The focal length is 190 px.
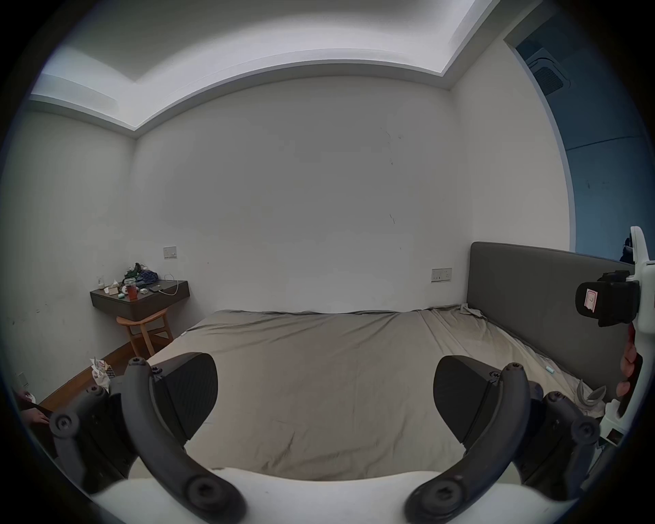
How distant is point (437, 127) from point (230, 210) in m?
1.686

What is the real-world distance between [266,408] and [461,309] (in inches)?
54.30

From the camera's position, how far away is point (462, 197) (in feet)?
3.845

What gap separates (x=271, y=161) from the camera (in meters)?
1.187

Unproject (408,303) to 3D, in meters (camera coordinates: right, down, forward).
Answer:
(0.580, 0.291, 1.304)

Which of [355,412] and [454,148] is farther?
[454,148]

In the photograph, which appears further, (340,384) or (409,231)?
(409,231)

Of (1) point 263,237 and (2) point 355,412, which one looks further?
(1) point 263,237

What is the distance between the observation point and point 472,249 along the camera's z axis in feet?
3.830

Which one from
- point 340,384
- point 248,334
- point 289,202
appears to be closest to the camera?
point 340,384

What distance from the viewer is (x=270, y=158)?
118.5 cm

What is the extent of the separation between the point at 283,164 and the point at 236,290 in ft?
3.176

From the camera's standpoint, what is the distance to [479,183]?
1049mm

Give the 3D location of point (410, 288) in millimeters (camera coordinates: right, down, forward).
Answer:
(590, 182, 1288)

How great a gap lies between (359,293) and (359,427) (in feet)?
3.032

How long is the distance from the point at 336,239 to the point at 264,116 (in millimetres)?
1093

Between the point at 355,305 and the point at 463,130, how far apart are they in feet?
5.433

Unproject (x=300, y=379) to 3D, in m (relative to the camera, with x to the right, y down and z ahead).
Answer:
(-0.108, 0.459, 0.667)

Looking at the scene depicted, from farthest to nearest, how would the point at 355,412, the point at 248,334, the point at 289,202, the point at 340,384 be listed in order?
the point at 289,202, the point at 248,334, the point at 340,384, the point at 355,412

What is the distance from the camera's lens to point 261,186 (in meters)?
1.216

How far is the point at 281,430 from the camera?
42.2 cm

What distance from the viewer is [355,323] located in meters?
1.151

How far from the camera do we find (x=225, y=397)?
52.8cm
